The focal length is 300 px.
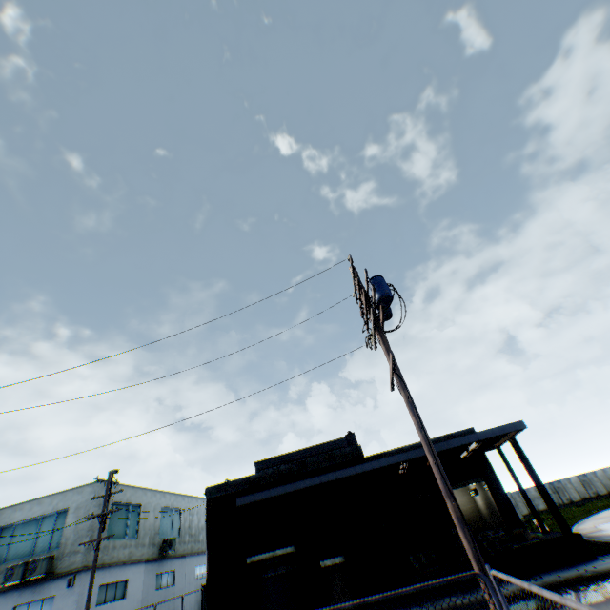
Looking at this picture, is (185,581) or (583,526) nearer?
(583,526)

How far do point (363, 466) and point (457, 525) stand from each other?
11603 millimetres

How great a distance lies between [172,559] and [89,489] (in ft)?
38.1

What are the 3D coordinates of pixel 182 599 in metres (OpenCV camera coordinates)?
(-10.10, 24.33, 25.16)

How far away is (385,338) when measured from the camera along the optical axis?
27.8 ft

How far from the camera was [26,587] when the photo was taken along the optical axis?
19.9 metres

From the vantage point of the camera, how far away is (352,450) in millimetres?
18359

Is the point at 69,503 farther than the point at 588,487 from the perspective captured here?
No

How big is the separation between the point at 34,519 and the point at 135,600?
963cm

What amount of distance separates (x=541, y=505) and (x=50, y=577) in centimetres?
5597

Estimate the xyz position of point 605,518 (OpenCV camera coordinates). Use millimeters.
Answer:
(24217, 17232, 24562)

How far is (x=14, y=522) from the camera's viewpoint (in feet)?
73.7

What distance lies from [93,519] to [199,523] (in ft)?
50.2

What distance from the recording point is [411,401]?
7336 millimetres

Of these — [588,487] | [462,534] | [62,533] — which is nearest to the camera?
[462,534]

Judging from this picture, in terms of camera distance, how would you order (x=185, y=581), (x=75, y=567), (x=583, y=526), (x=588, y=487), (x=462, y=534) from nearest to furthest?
(x=462, y=534), (x=75, y=567), (x=583, y=526), (x=185, y=581), (x=588, y=487)

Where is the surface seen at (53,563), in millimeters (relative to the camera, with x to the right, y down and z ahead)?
(-16662, 17168, 20234)

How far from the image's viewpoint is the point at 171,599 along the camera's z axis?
26.4 metres

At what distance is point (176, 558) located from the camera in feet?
93.8

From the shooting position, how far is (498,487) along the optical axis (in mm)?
19047

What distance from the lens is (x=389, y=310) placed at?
9281 millimetres

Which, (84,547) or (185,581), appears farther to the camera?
(185,581)

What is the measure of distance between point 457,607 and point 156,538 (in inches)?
998
